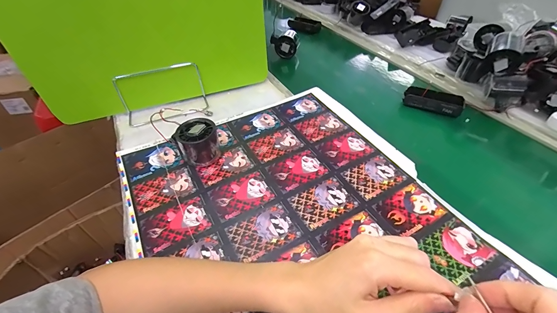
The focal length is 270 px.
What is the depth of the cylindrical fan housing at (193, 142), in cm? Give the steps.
Edge pixels: (171, 137), (217, 137)
Actual span ≈ 7.1 cm
Apparent span = 217 − 171 = 46 px
Distance from the camera = focal length × actual span ÷ apparent span = 270 × 7.1 ÷ 46 = 41.7 cm
